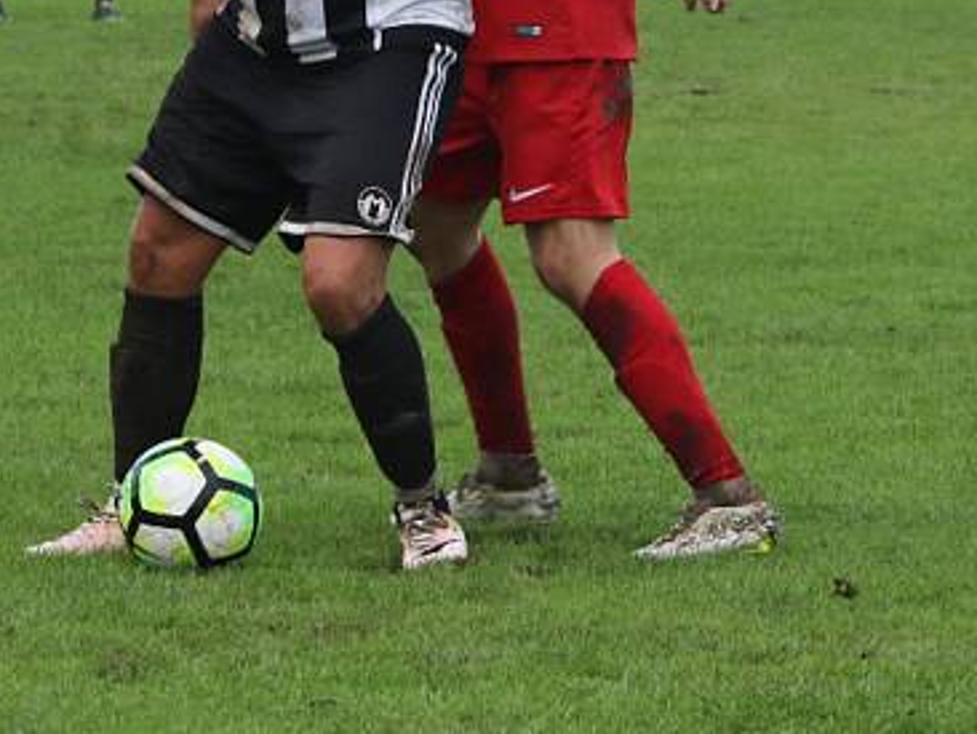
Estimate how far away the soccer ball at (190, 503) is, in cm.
1167.0
